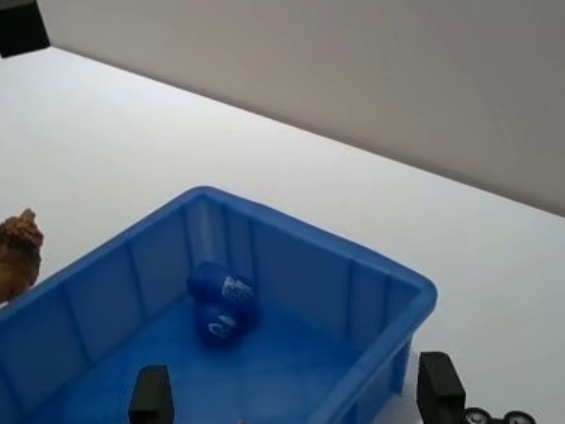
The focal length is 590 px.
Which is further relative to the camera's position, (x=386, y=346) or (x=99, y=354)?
(x=99, y=354)

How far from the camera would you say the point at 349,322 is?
0.364 metres

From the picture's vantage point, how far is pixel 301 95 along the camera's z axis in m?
0.613

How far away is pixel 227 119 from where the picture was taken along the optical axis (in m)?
0.641

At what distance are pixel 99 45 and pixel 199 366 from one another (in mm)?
567

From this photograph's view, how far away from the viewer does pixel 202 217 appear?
0.400 metres

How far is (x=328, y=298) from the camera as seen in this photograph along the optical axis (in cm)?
36.5

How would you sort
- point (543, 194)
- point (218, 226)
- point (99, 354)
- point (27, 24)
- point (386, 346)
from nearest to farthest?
point (27, 24) → point (386, 346) → point (99, 354) → point (218, 226) → point (543, 194)

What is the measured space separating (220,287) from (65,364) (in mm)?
101

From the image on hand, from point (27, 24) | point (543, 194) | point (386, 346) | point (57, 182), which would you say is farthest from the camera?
point (57, 182)

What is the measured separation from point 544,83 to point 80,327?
1.235 ft

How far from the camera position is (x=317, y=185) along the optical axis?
534mm

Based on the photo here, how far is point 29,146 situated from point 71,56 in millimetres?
234

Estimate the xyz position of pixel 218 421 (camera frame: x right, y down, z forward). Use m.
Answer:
(-0.036, 0.118, 0.330)

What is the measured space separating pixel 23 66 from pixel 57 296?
1.801 feet

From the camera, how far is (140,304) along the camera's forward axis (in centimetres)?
37.9

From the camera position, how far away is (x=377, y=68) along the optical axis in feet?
1.779

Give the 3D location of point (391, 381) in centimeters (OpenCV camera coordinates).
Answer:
(6.0, 9.4, 32.6)

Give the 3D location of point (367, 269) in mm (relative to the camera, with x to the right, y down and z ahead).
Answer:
(48, 33, 334)

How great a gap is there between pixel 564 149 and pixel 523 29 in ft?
0.327

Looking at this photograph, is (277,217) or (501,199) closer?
(277,217)

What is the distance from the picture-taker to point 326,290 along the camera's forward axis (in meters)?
0.363

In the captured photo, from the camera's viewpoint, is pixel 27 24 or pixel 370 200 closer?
pixel 27 24
